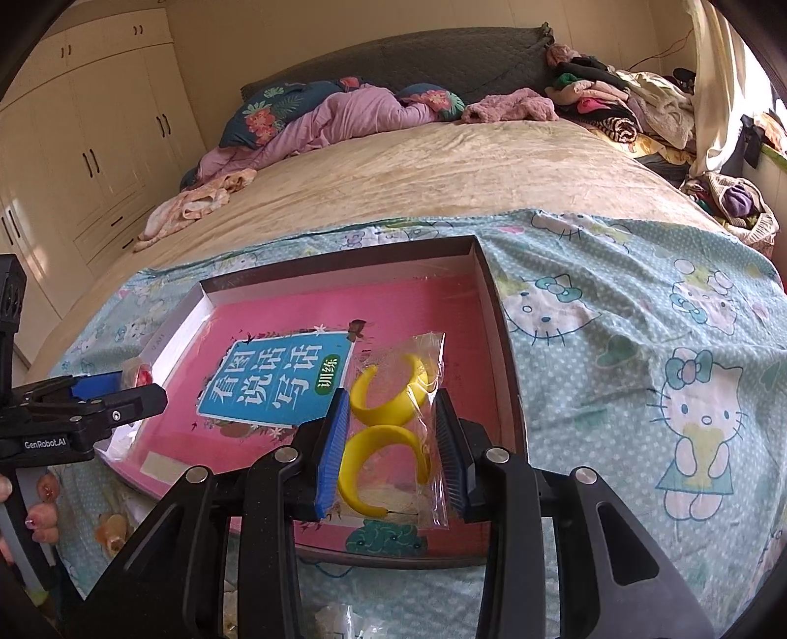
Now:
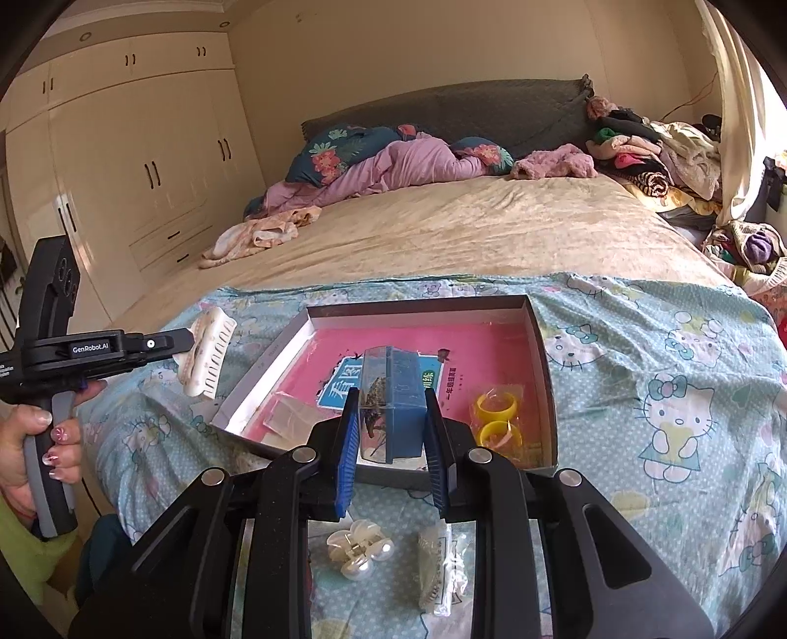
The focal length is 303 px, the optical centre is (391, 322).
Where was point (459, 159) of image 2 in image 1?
[404, 106]
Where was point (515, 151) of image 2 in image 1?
[467, 98]
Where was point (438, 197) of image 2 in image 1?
[379, 145]
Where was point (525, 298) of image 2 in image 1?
[473, 239]
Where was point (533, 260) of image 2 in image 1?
[486, 198]
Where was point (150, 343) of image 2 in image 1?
moved
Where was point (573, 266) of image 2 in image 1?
[537, 203]
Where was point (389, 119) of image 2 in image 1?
[331, 73]
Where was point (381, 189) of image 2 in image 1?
[321, 145]
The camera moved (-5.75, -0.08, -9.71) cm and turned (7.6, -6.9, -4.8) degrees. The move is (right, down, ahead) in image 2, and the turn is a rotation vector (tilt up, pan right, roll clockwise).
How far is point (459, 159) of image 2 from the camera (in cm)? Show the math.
Match in image 1: (404, 106)
Lens distortion: too large to triangulate
Depth by eye ≈ 133.1 cm
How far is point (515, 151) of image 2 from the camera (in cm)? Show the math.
Match in image 1: (467, 98)
Lens distortion: too large to triangulate
Depth by eye ≈ 153.2 cm
